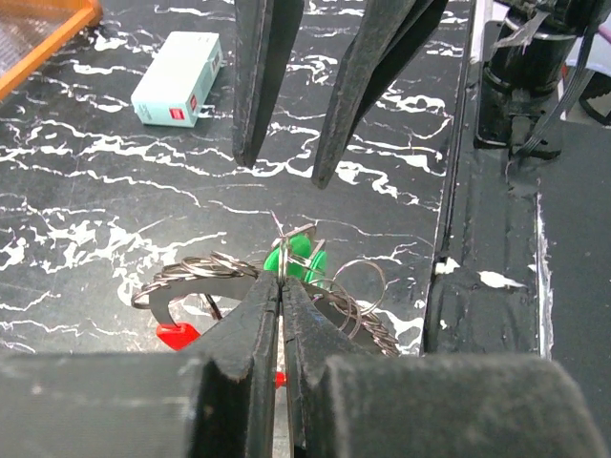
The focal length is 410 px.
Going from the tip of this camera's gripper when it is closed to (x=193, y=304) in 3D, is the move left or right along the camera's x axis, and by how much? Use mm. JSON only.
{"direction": "left", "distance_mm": 70}

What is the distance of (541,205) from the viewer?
1.074 feet

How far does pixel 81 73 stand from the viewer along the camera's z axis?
459 millimetres

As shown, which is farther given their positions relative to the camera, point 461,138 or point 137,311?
point 461,138

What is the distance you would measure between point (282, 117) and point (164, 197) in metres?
0.137

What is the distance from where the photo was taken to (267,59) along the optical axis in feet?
0.382

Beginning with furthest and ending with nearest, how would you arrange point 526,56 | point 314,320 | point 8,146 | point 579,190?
point 8,146 → point 526,56 → point 579,190 → point 314,320

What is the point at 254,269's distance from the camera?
0.501 feet

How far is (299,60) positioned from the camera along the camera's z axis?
454 mm

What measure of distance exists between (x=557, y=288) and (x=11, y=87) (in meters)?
0.539

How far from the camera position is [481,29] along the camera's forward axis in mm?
474

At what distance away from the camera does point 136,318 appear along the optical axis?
0.283m

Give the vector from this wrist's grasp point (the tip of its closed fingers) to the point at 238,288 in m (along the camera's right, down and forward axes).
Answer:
(-0.017, 0.004, 0.008)

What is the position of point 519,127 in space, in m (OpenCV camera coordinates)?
(0.181, -0.086, 0.358)

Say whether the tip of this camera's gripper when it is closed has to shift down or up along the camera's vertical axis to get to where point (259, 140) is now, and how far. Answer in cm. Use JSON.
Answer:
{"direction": "up", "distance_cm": 4.7}

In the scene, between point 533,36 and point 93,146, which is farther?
point 93,146

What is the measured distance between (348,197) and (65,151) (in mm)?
275

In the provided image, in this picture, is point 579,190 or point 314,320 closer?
point 314,320

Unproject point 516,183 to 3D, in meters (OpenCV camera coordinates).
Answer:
(0.173, -0.037, 0.345)

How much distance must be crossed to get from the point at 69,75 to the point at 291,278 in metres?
0.460

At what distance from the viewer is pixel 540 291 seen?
0.940 ft

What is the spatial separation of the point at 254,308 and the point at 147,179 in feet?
0.957

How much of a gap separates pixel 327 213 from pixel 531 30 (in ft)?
0.736

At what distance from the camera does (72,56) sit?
481 millimetres

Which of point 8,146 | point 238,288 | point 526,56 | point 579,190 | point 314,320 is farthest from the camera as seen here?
point 8,146

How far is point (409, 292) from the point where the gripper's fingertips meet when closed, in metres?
0.164

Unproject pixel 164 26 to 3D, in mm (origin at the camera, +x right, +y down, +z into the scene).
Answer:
(-178, -255, 510)
